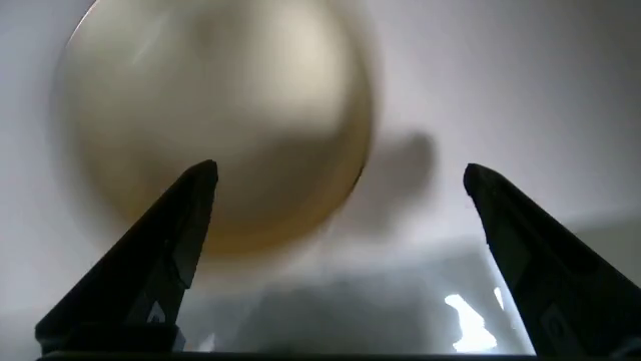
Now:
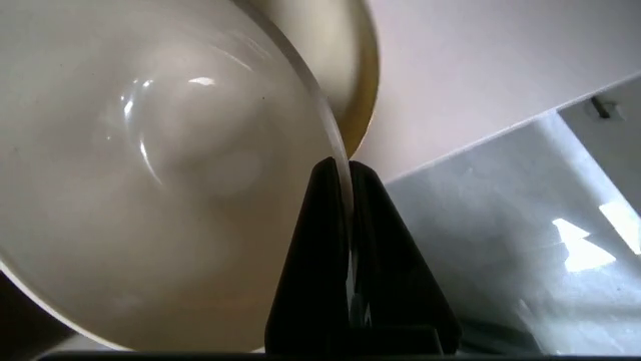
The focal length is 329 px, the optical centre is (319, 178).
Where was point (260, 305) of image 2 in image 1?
out of view
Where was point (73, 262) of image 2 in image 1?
out of view
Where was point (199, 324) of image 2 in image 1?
out of view
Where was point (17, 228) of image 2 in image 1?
out of view
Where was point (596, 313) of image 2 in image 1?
out of view
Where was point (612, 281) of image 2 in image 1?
out of view
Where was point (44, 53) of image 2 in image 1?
out of view
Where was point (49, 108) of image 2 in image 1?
out of view
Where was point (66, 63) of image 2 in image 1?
out of view
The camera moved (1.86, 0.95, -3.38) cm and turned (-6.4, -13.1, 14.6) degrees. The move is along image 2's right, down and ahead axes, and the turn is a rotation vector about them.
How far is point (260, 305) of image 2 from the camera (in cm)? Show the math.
Match in image 1: out of view, so can't triangulate
Depth ≈ 14.9 cm
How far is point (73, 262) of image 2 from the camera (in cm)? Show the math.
Match in image 1: out of view, so can't triangulate
Depth ≈ 15.1 cm
